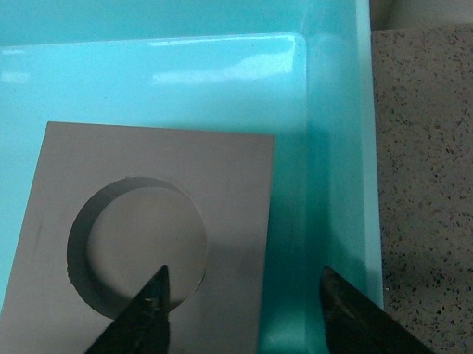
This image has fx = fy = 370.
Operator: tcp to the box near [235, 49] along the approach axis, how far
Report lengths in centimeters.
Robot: Around 17.4 centimeters forward.
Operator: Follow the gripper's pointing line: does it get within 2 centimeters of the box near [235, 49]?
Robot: no
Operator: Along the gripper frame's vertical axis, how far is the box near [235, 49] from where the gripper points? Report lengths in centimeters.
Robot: Move 3.1 centimeters up.
